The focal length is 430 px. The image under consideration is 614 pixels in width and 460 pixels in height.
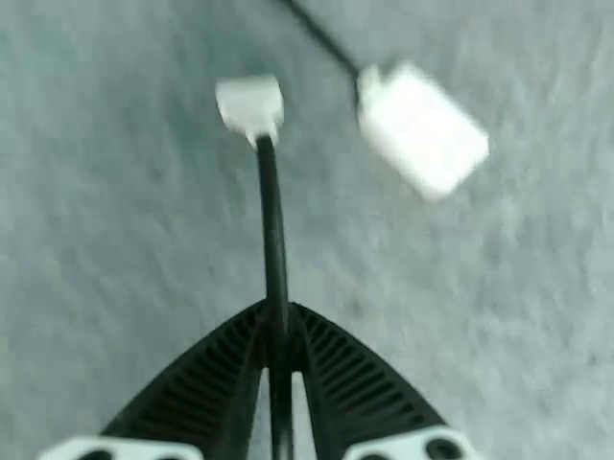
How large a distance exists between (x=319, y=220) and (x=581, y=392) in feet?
0.453

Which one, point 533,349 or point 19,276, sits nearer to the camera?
point 19,276

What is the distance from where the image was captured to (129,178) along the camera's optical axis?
17.2 cm

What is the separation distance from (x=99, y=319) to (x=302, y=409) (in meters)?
0.086

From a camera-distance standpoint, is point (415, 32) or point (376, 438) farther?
point (415, 32)

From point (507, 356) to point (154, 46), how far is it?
0.645 ft

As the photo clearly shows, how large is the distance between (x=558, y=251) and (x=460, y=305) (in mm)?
51

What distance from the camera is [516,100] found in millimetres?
196

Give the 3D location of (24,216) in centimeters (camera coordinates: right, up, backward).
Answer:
(-11.2, 0.6, -16.5)

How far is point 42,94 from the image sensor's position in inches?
6.71

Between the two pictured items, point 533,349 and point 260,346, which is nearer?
point 260,346

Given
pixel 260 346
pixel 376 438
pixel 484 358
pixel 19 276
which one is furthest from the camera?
pixel 484 358

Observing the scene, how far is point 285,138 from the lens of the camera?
7.14 inches

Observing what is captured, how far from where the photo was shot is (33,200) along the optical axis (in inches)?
6.54

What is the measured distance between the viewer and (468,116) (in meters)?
0.192

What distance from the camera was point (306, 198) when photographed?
0.181 m

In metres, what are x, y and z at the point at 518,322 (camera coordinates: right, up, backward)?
(0.086, -0.039, -0.186)

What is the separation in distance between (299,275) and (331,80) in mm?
84

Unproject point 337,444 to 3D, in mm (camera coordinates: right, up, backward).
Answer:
(3, -40, -81)

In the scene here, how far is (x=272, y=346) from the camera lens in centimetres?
11.5

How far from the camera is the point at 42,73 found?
171mm

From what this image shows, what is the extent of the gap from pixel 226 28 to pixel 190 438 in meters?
0.161

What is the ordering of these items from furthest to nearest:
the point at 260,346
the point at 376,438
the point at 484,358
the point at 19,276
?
the point at 484,358 > the point at 19,276 > the point at 260,346 > the point at 376,438
